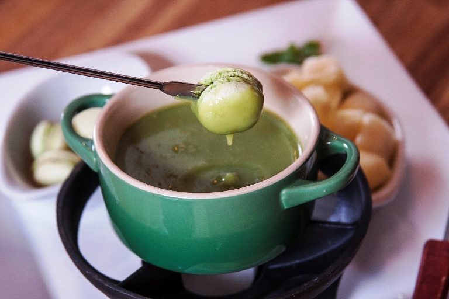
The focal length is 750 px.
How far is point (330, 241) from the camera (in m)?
0.359
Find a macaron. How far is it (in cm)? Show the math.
Position in the image: (229, 101)
Edges: (201, 123), (256, 79)
Apparent size = sqrt((256 - 201)^2 + (123 - 79)^2) = 70 px
Actual size: about 3.0 cm
Distance from the camera = focal length * actual size / apparent size = 750 * 3.0 / 70 = 32.1 cm
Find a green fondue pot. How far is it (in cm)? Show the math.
Position in the image: (209, 214)
Edges: (68, 143), (344, 185)
Apparent size = sqrt((344 - 68)^2 + (185 - 143)^2) = 279 px
Actual size: about 11.7 cm
Distance from the camera = focal length * actual size / apparent size = 750 * 11.7 / 279 = 31.5 cm
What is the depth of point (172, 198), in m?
0.297
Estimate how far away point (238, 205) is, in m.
0.299
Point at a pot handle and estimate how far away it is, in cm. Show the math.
Position in the image: (330, 183)
Edges: (285, 208), (351, 142)
Apparent size = sqrt((351 - 285)^2 + (208 - 142)^2) = 93 px
Actual size: about 3.8 cm
Distance from the camera = focal length * actual size / apparent size = 750 * 3.8 / 93 = 30.6 cm
